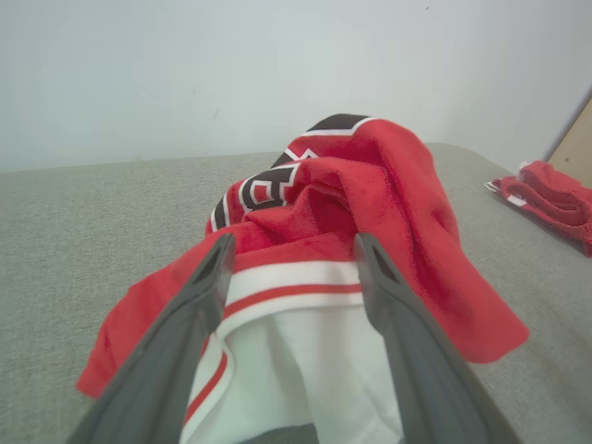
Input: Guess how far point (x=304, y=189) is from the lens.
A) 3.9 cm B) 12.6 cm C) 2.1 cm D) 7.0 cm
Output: B
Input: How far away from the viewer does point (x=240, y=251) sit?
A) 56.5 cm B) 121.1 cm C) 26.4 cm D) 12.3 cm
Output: D
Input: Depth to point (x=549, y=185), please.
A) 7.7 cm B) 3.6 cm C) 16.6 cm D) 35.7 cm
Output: D
